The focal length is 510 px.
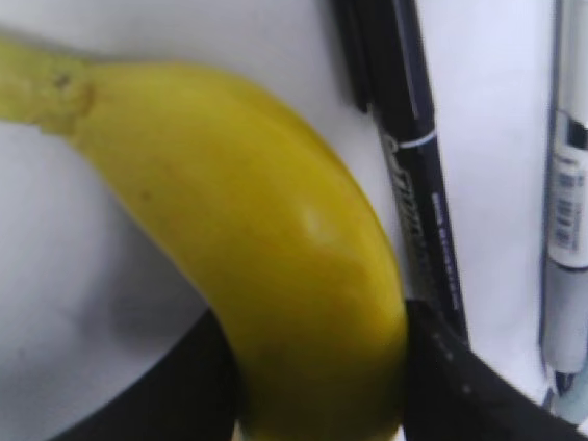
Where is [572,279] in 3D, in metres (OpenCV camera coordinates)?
(0.071, 0.015, 0.130)

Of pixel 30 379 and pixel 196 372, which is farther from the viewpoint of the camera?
pixel 30 379

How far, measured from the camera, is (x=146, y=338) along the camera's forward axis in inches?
4.67

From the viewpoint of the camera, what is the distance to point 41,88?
0.080 m

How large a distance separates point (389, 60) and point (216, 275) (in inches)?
1.90

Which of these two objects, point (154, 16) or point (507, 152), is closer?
point (154, 16)

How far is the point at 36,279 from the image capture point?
105mm

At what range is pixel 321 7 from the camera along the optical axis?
90mm

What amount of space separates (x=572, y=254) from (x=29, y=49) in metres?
0.125

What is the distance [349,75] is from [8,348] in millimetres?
91

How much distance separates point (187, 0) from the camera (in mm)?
85

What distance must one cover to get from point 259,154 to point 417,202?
4.3 cm

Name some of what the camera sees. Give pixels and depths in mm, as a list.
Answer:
- black marker (408, 148): 101 mm
- banana (256, 208): 82 mm

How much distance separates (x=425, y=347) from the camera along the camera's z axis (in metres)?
0.095

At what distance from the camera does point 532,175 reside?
0.119 m

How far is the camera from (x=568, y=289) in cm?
13.3

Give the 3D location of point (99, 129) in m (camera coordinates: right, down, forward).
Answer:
(-0.030, -0.014, 0.081)

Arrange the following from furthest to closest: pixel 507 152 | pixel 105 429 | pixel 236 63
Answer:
pixel 507 152 → pixel 236 63 → pixel 105 429
